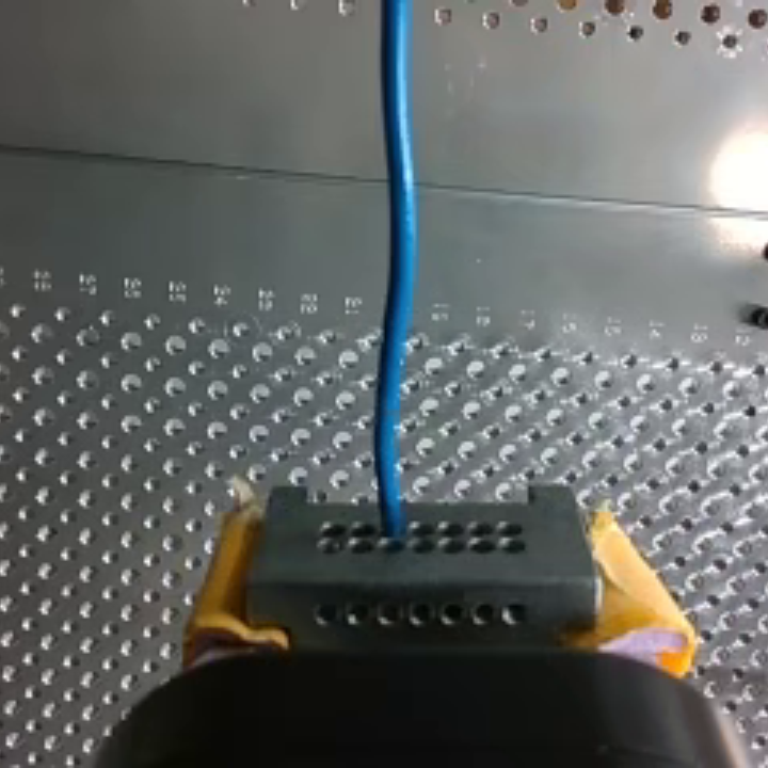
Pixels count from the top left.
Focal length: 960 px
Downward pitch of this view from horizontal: 74°
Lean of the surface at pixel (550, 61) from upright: 90°
